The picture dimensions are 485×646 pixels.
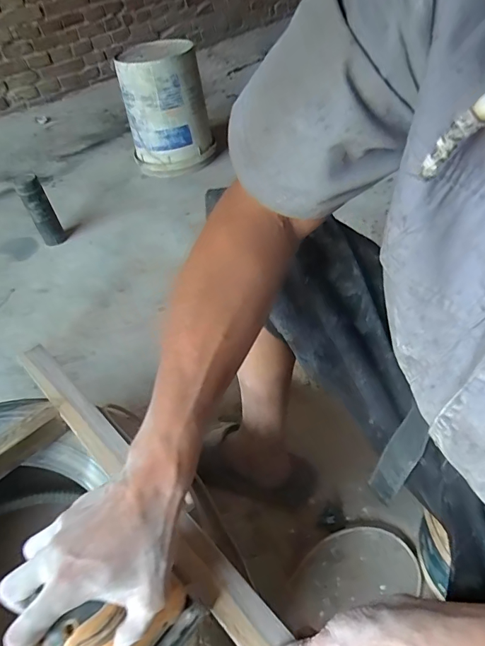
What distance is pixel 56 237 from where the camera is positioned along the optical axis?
127.4 centimetres

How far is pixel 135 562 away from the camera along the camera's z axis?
0.29m

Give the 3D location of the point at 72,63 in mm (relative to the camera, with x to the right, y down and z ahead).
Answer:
(-846, -1293, 2104)

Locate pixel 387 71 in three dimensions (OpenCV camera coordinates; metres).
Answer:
(0.076, -0.132, 0.221)

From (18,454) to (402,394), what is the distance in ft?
1.57

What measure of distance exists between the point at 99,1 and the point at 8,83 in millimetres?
564

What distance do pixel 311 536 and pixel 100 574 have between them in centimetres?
44.8

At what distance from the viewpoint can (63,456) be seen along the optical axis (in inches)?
22.94

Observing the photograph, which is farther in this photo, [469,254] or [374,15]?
[469,254]

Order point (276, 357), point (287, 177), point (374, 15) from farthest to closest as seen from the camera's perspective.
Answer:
point (276, 357), point (287, 177), point (374, 15)

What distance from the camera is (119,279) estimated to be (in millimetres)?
1127

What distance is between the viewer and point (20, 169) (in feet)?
5.46

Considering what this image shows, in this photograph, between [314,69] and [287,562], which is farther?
[287,562]

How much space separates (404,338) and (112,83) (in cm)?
231.2

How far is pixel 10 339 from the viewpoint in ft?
3.32

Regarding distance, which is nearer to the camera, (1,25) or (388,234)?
(388,234)

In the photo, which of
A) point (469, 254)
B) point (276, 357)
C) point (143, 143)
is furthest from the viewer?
point (143, 143)

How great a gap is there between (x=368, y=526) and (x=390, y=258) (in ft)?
1.78

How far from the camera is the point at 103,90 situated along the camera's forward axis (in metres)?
2.11

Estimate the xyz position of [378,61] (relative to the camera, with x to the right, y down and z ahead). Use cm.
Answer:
(7.1, -13.6, 22.0)

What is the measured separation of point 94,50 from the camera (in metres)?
2.08

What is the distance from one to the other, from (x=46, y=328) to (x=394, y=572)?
88.9cm

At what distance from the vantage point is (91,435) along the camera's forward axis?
0.52 metres
